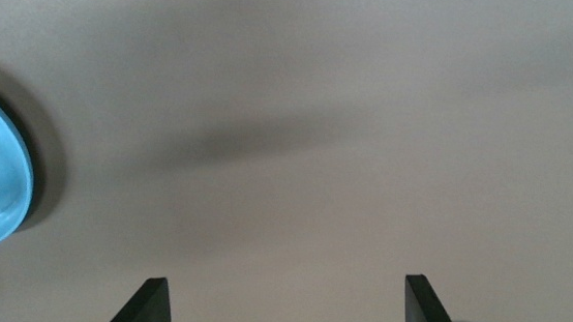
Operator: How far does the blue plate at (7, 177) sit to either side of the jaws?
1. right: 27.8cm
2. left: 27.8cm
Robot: 2. left: 27.8cm
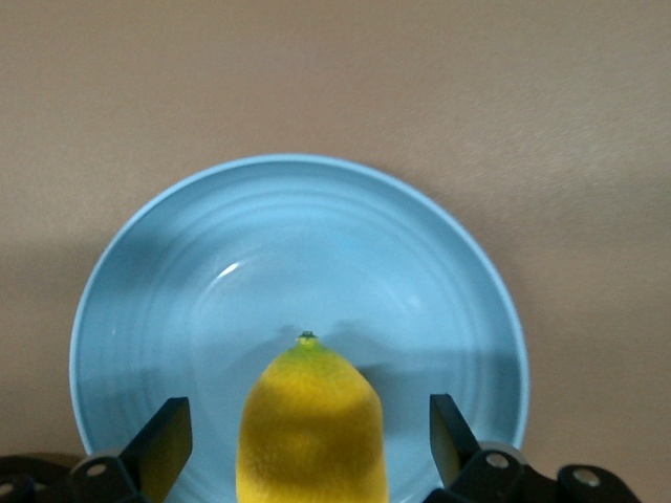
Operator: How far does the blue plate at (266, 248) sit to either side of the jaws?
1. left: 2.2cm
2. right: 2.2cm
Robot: 1. left: 2.2cm
